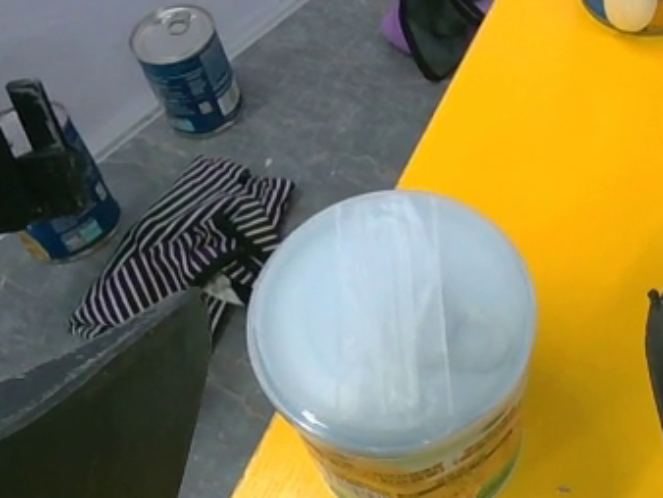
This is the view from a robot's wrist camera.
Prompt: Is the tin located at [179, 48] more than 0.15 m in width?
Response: no

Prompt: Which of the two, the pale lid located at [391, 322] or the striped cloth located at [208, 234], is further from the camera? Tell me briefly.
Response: It's the striped cloth.

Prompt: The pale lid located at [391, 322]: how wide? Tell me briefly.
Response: Roughly 0.074 m.

